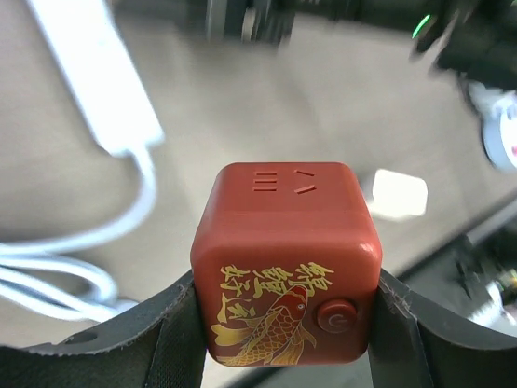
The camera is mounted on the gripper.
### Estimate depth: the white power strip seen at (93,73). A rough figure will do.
10 inches

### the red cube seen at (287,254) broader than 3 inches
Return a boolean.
false

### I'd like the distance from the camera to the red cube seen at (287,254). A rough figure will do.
4 inches

